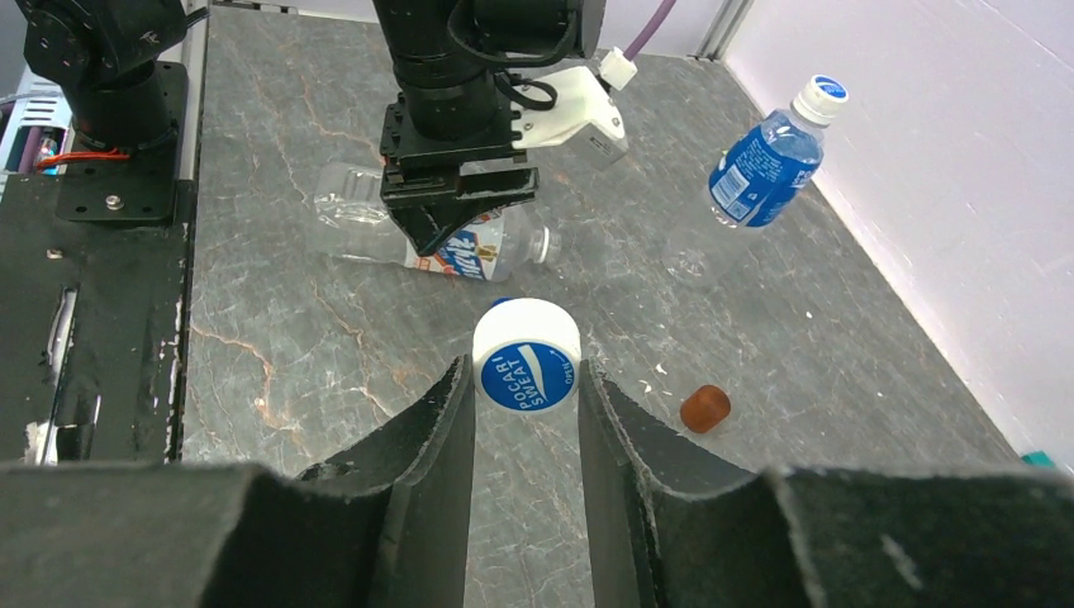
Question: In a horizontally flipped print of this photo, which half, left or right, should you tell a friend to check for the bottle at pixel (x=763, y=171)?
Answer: Left.

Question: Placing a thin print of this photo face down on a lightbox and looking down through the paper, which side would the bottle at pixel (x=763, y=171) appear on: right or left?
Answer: Left.

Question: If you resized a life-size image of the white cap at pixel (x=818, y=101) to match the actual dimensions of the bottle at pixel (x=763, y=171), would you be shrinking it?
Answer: No.

